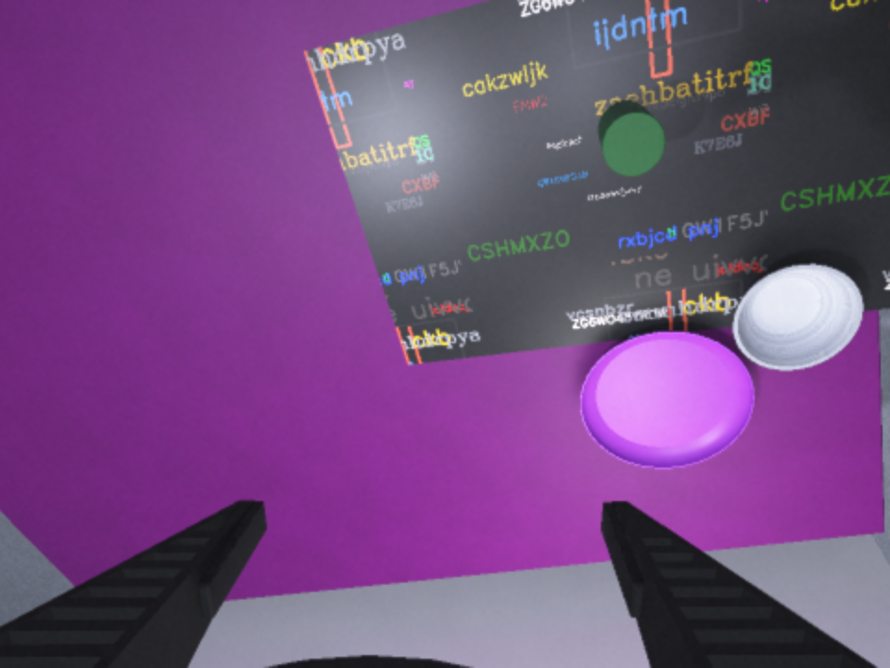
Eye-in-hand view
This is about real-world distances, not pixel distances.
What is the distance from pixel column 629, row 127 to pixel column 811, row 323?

Around 23 cm

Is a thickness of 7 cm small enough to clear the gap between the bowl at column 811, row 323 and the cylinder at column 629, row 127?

Yep

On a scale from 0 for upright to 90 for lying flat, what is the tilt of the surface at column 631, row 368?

Around 90°

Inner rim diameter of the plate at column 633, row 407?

Around 14 cm

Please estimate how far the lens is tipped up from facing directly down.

Around 31°

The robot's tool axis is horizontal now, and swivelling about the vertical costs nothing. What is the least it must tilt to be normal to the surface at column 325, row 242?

Around 90°

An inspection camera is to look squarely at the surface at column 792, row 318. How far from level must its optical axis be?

Around 89°

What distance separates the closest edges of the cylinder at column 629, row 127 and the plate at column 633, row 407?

Around 14 cm

